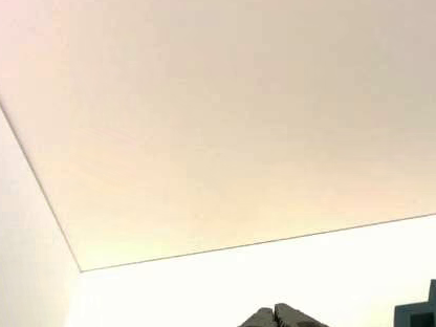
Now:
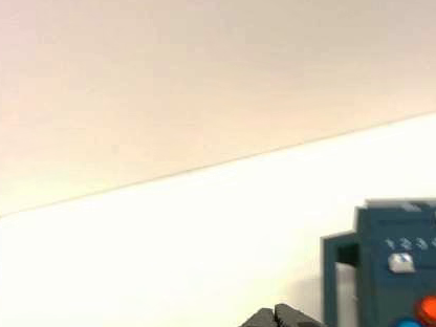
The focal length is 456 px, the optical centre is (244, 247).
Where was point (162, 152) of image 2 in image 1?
[239, 220]
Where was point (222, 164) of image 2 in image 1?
[294, 235]
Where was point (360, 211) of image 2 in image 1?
[434, 281]
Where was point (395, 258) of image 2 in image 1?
out of view
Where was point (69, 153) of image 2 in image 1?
[154, 215]
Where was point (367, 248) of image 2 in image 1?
out of view
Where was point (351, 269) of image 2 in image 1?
out of view
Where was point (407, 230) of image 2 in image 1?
out of view
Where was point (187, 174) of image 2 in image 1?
[259, 243]
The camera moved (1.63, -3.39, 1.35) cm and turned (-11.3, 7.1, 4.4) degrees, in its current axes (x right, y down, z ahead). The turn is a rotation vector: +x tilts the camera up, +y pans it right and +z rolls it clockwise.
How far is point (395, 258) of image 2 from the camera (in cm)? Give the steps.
Same point in image 1: out of view, so can't triangulate
Estimated depth ≈ 42.0 cm
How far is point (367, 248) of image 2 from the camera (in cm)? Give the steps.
Same point in image 1: out of view, so can't triangulate
Estimated depth ≈ 44.5 cm
